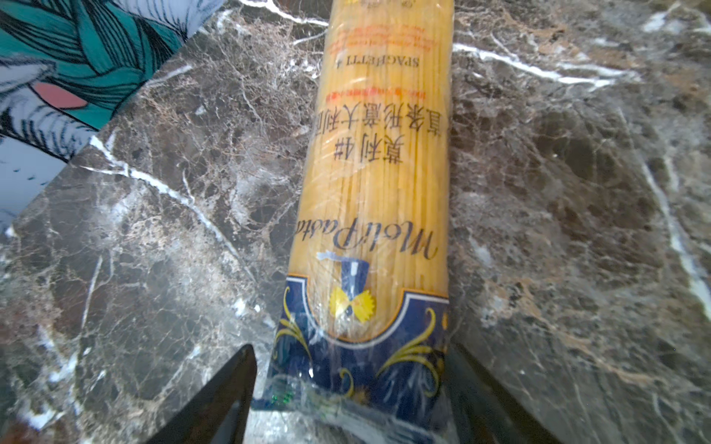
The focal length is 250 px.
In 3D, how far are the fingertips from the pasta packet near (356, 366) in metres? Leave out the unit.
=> 0.009
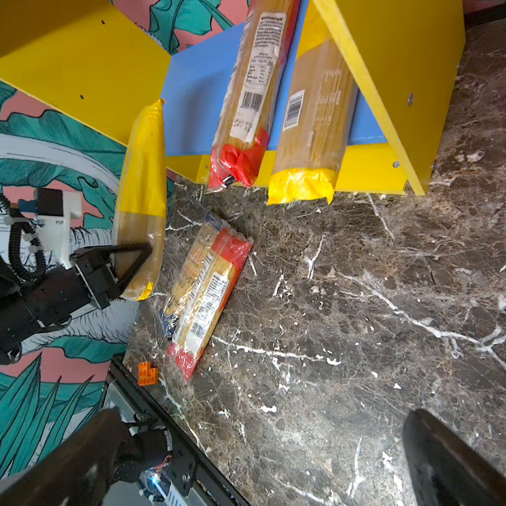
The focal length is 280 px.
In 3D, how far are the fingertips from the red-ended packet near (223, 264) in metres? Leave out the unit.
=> 0.445
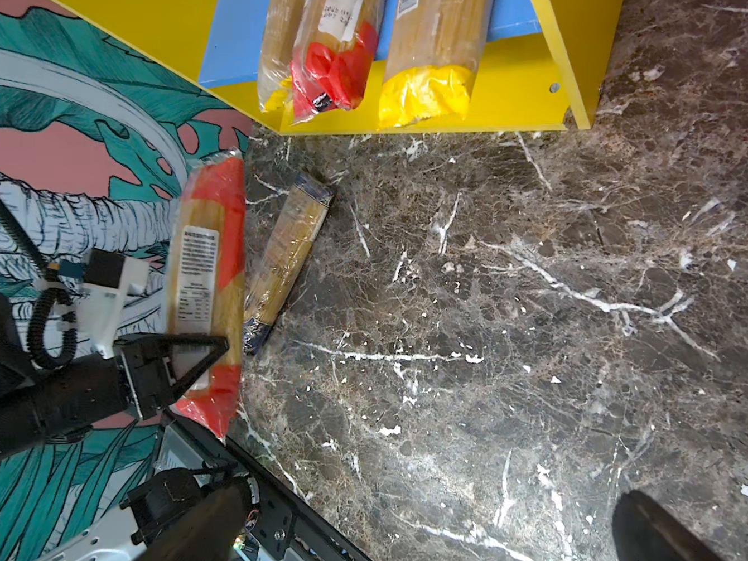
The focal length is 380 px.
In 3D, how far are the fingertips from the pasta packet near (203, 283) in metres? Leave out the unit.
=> 0.391
